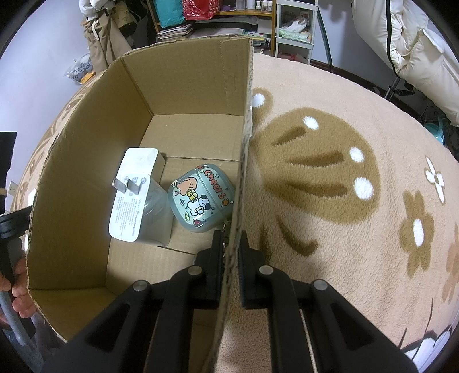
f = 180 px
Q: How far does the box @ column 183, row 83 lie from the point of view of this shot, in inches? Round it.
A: 7 inches
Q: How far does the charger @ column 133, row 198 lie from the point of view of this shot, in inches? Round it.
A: 5 inches
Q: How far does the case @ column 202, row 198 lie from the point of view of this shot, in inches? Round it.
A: 6 inches
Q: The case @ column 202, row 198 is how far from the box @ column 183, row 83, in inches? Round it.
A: 5 inches
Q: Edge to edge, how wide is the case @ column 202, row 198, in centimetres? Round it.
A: 6 centimetres
